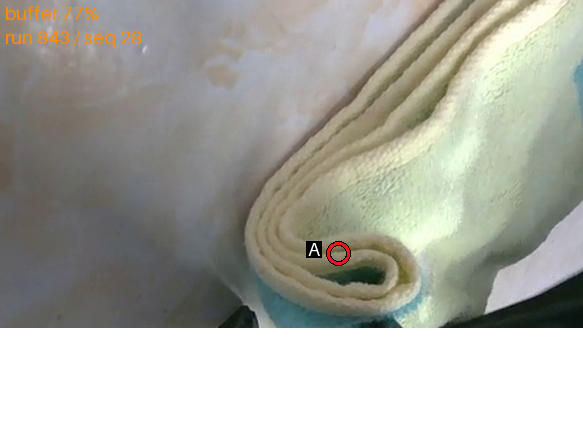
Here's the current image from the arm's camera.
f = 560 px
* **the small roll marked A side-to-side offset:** Right: 0.3 in
